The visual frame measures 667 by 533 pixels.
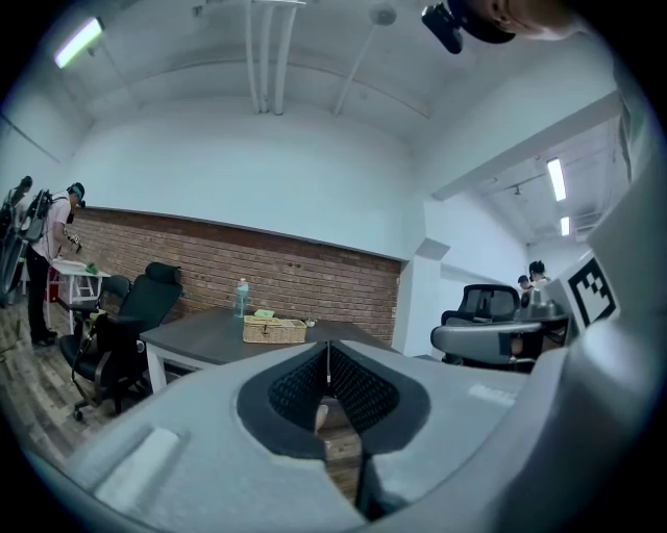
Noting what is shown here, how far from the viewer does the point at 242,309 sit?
1002 mm

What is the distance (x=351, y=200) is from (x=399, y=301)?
3.772 ft

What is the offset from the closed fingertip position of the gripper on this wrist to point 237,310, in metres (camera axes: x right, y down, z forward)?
(-0.679, 0.270, 0.875)

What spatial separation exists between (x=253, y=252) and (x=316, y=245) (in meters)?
0.55

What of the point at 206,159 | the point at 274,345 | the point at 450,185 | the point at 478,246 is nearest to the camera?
the point at 274,345

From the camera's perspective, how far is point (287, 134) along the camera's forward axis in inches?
51.18

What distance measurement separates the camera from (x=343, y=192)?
1.40 m

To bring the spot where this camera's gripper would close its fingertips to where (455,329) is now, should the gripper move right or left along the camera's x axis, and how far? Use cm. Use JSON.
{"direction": "right", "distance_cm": 9.9}

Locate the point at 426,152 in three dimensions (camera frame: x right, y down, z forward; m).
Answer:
(1.207, -1.444, 1.577)

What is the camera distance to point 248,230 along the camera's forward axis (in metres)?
1.26

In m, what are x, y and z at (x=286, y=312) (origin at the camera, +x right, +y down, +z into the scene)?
(-0.397, 0.412, 1.286)

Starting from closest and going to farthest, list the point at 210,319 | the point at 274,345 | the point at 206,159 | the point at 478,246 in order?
the point at 274,345
the point at 210,319
the point at 206,159
the point at 478,246

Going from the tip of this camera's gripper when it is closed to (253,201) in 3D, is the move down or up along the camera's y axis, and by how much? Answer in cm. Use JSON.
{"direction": "up", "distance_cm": 57.9}

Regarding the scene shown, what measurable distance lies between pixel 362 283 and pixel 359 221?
600 mm

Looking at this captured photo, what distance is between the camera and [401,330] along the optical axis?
146.2 cm

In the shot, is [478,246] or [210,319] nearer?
[210,319]

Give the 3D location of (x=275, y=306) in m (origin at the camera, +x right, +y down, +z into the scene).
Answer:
(-0.482, 0.355, 1.267)

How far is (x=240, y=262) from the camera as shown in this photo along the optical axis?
4.001ft

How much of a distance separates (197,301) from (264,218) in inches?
36.07

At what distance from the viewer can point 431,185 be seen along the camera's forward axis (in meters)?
1.49

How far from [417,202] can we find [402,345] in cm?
151.1

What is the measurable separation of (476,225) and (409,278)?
6.519 ft

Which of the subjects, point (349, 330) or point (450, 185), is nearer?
point (349, 330)

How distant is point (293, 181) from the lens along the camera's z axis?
127.5 cm

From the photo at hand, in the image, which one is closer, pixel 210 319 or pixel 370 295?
pixel 210 319

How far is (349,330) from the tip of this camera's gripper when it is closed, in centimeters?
112.9

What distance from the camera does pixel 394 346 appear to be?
1.50 metres
